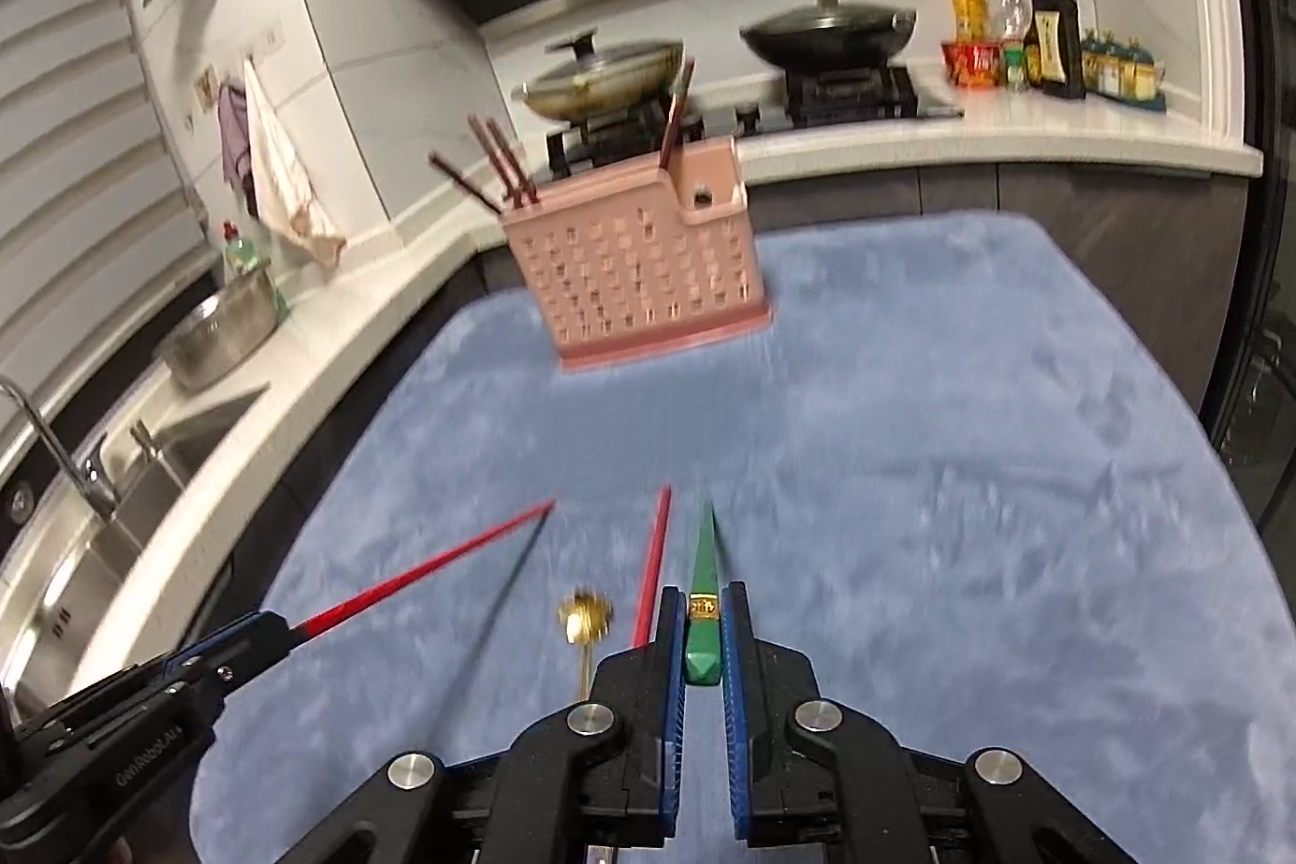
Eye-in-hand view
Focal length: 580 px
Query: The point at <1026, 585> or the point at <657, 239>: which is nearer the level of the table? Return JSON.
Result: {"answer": "point at <1026, 585>"}
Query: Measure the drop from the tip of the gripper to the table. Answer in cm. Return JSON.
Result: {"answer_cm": 13.1}
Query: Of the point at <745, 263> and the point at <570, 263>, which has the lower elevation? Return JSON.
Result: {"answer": "point at <745, 263>"}
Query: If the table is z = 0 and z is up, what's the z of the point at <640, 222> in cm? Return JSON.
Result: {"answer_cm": 11.3}
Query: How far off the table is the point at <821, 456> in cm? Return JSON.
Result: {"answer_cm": 0.0}
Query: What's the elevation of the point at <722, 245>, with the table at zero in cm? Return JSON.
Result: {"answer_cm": 7.6}
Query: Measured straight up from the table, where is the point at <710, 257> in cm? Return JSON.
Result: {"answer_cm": 7.0}
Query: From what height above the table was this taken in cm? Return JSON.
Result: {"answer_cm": 24.3}
